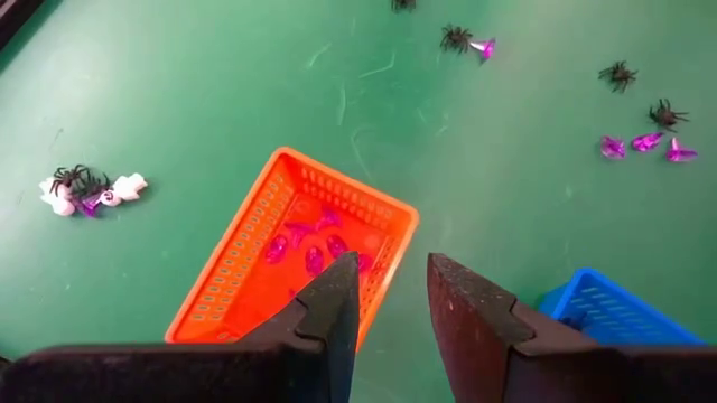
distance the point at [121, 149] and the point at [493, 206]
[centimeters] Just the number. 32.9
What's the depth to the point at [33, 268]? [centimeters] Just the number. 29.5
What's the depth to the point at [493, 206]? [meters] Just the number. 0.307
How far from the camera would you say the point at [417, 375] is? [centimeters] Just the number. 27.5
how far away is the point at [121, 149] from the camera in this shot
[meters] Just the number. 0.319
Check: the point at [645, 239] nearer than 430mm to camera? yes
